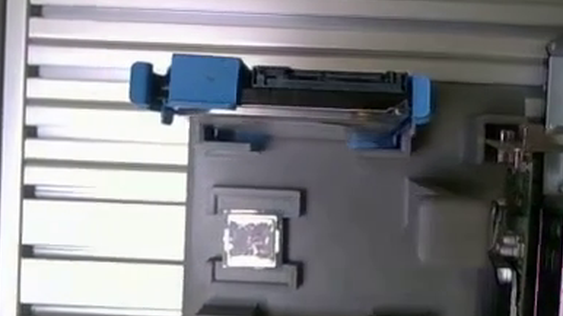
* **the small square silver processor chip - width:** 0.035 m.
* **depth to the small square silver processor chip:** 0.358 m.
